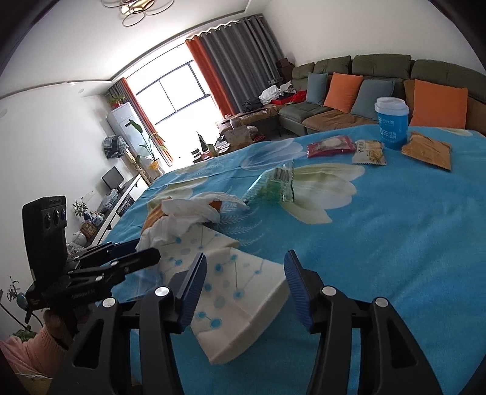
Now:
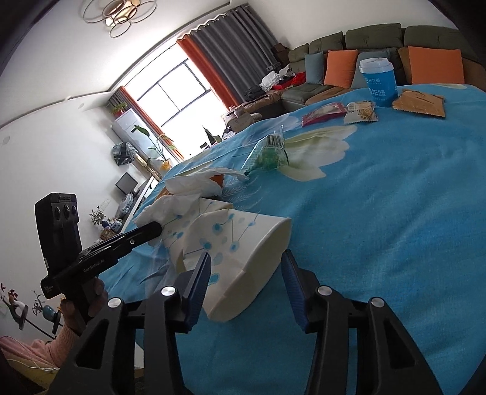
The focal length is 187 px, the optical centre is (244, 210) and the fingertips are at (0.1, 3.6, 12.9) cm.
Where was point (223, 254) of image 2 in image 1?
[226, 299]
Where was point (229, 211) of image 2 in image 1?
[231, 251]
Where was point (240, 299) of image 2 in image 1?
[242, 346]
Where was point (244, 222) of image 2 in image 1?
[250, 268]
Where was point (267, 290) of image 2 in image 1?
[268, 336]
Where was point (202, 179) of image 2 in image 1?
[202, 205]
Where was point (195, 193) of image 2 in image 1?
[193, 216]
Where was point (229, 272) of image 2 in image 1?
[233, 320]
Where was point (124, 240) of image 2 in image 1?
[117, 268]
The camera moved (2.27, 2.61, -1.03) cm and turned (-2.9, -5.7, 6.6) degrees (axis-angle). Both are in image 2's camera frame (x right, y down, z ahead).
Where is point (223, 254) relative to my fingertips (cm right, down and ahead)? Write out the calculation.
Same point in image 1: (226, 299)
Lens distortion: too large to triangulate
Depth: about 14.1 cm
Right of the camera = (x - centre x) * depth / focal length = (223 - 244) * 14.1 / 187 = -1.6 cm
Down from the camera = (y - centre y) * depth / focal length = (254 - 210) * 14.1 / 187 = 3.3 cm
From the fingertips = (right, down, depth) - fingertips = (-1.6, 3.3, 14.1) - (0.1, 3.6, 12.9) = (-1.7, -0.3, 1.2) cm
Would closing now pinch that exact spot? maybe
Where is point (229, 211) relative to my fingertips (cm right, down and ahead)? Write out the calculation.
Same point in image 1: (231, 251)
Lens distortion: small
Without the rotation = (231, 251) rotated by (2.9, 5.7, -6.6) degrees = (254, 241)
Disparity in y = 241 - 211 = 30 px
Pixels from centre = 241 - 210 = 31 px
Depth = (focal length * move down - pixels from centre * move ahead) / disparity = (187 * 2.61 - 31 * (-1.03)) / 30 = (488.07 - (-31.93)) / 30 = 520 / 30 = 17.3 cm
Right of the camera = (x - centre x) * depth / focal length = (229 - 244) * 17.3 / 187 = -1.4 cm
Down from the camera = (y - centre y) * depth / focal length = (211 - 210) * 17.3 / 187 = 0.1 cm
From the fingertips = (right, down, depth) - fingertips = (-1.4, 0.1, 17.3) - (0.1, 3.6, 12.9) = (-1.5, -3.5, 4.4) cm
Would closing now pinch that exact spot? no
